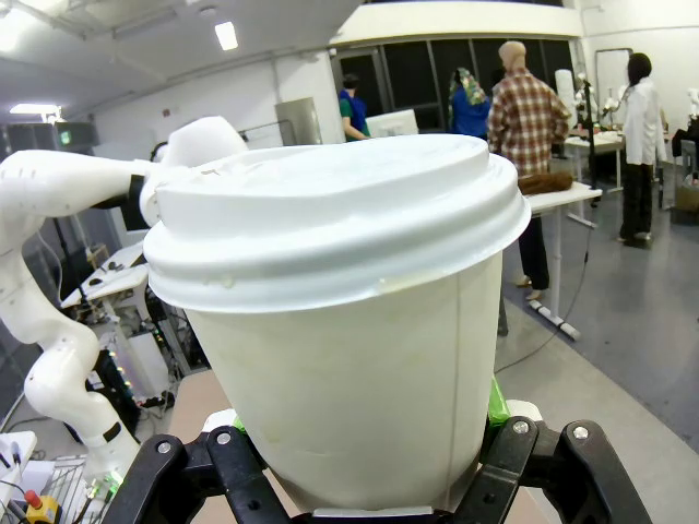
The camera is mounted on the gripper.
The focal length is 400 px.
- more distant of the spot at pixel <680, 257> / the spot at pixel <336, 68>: spot at pixel <336, 68>
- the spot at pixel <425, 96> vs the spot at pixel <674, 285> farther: spot at pixel <425, 96>
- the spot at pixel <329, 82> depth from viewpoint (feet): 19.4
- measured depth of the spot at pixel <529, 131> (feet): 7.1
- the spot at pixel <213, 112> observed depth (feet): 18.6
